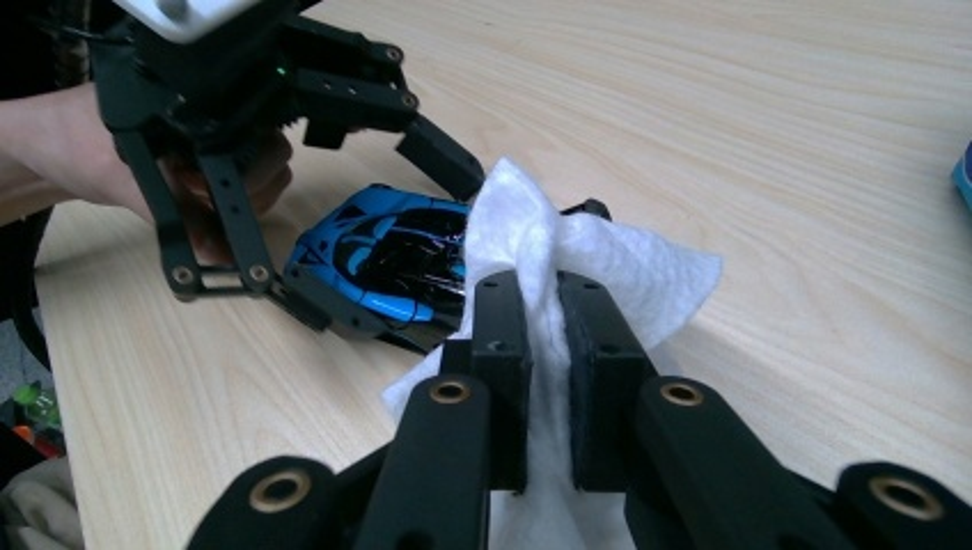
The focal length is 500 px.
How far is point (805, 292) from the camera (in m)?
0.177
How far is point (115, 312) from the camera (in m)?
0.260
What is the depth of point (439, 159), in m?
0.216
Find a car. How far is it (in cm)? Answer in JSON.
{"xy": [379, 250], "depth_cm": 20.7}
